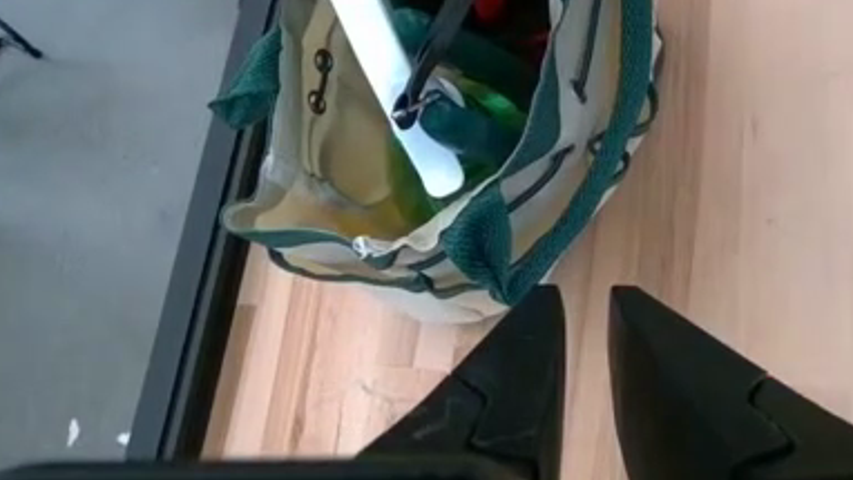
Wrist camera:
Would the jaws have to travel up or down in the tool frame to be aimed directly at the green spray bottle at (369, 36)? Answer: Up
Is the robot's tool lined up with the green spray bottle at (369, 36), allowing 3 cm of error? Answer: No
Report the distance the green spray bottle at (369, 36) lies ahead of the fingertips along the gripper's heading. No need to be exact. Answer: ~0.12 m
